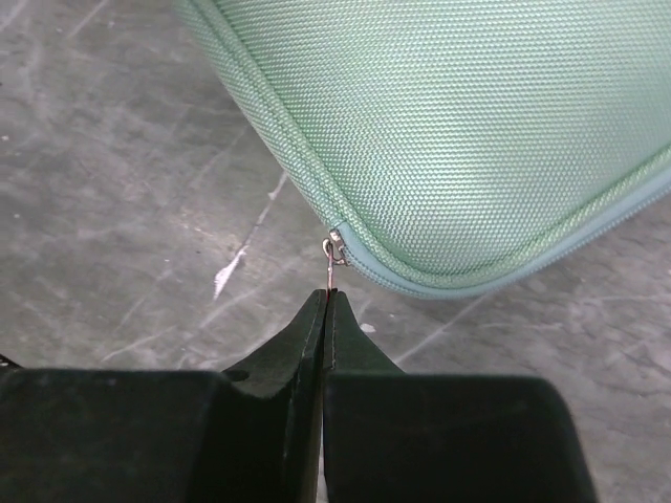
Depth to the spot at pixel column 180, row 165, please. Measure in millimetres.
231 millimetres

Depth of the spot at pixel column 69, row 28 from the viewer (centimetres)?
22.5 centimetres

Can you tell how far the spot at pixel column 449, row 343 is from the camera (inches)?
9.3 inches

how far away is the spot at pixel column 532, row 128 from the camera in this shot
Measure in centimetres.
12.6 centimetres

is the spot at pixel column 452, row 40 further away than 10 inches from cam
no

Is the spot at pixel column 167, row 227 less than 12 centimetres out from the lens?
no

